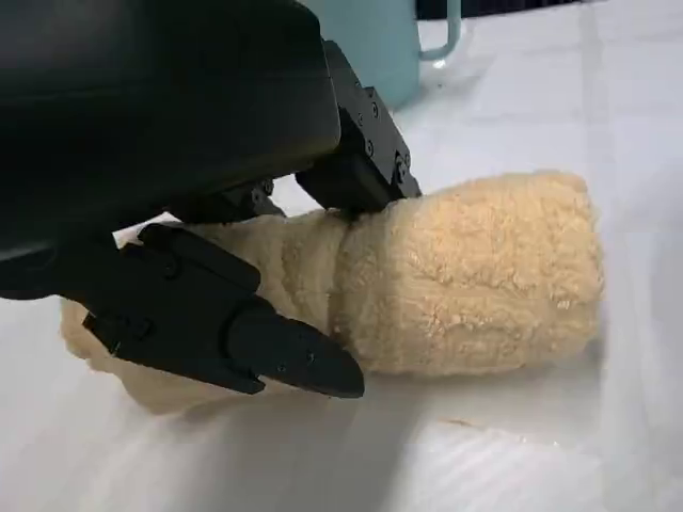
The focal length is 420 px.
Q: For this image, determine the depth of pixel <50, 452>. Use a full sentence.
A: Pixel <50, 452> lies at roughly 17.7 centimeters from the camera.
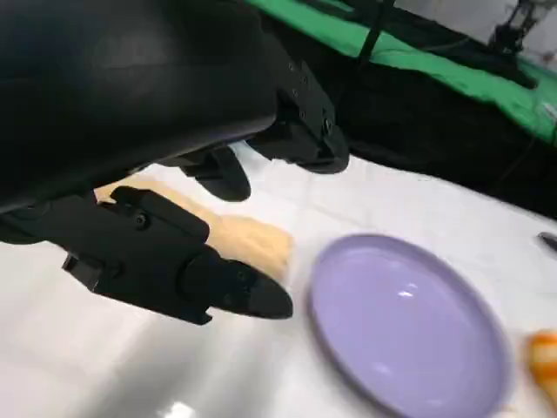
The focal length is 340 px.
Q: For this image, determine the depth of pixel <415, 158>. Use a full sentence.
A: Pixel <415, 158> lies at roughly 86.5 centimeters from the camera.
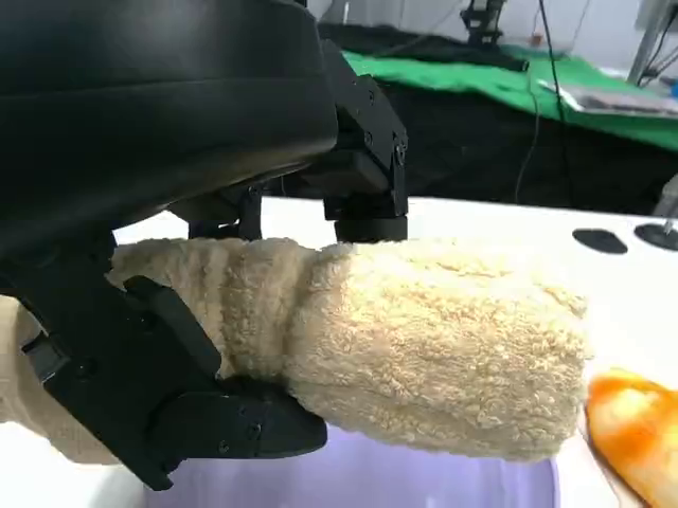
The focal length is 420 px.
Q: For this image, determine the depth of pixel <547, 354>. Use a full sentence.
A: Pixel <547, 354> lies at roughly 9.0 centimeters from the camera.
